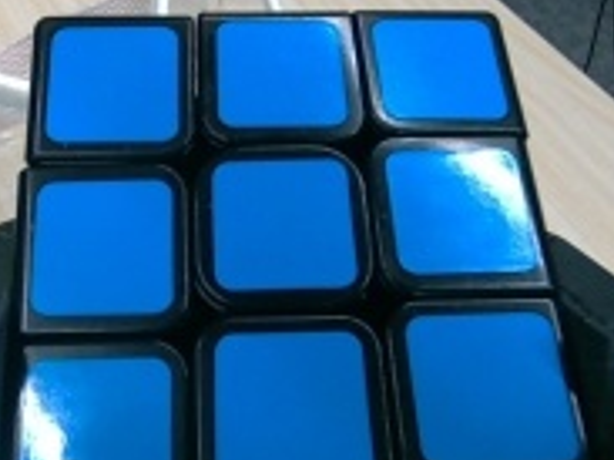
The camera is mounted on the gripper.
[request] how far the puzzle cube located at (x=273, y=260) from point (x=149, y=203)
Answer in metres.
[reply] 0.015
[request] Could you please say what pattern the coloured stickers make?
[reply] A grid of blue squares
[request] Please report the distance between the lens and point (x=229, y=88). Answer in metres.
[reply] 0.088
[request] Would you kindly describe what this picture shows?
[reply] A close-up of a puzzle cube with a blue face towards the camera, above a light wooden-looking surface.
[request] What's the camera's distance to point (x=149, y=203) in metres?
[reply] 0.081
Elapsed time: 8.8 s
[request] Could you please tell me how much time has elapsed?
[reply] The elapsed time is 8.8 s.
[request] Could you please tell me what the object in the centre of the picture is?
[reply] A puzzle cube
[request] Of point (x=48, y=1) and the puzzle cube located at (x=273, y=260), which is a longer way from the camera?
[reply] point (x=48, y=1)
